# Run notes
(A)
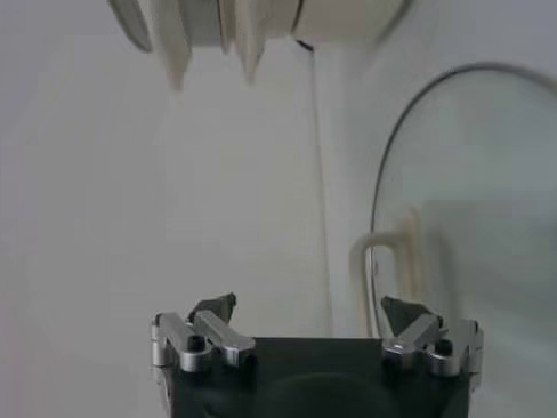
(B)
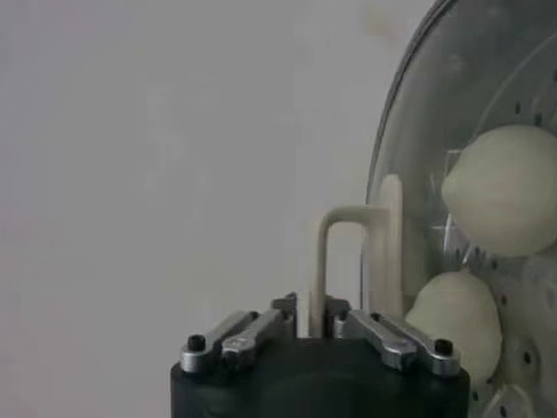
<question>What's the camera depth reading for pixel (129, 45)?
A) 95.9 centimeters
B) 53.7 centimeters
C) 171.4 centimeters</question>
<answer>B) 53.7 centimeters</answer>
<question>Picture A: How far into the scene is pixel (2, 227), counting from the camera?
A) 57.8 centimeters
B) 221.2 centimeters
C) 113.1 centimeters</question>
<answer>A) 57.8 centimeters</answer>
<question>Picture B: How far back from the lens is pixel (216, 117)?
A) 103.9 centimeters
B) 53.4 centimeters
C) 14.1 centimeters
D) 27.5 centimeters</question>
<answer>B) 53.4 centimeters</answer>
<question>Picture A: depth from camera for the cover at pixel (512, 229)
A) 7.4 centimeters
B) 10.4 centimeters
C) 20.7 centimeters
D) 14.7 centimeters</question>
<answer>C) 20.7 centimeters</answer>
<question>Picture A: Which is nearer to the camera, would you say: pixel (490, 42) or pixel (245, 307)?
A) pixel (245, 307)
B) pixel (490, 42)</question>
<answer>B) pixel (490, 42)</answer>
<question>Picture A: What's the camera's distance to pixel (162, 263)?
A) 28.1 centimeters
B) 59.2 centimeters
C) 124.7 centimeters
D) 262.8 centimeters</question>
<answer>B) 59.2 centimeters</answer>
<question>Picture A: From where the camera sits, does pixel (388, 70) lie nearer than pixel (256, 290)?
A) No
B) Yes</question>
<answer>B) Yes</answer>
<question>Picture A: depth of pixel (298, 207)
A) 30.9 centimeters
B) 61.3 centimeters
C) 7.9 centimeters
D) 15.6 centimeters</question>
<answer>B) 61.3 centimeters</answer>
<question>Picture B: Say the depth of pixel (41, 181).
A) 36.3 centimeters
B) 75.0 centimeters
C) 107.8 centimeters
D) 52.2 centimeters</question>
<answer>D) 52.2 centimeters</answer>
